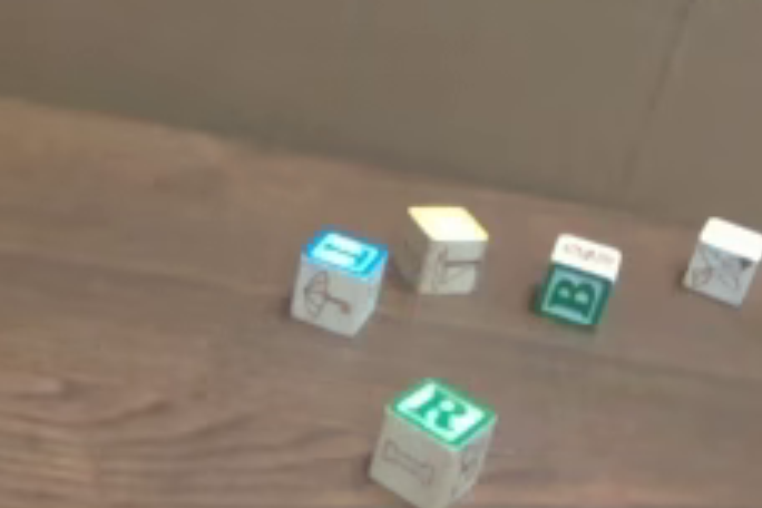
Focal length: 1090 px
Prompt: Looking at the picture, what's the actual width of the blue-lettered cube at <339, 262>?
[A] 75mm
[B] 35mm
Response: B

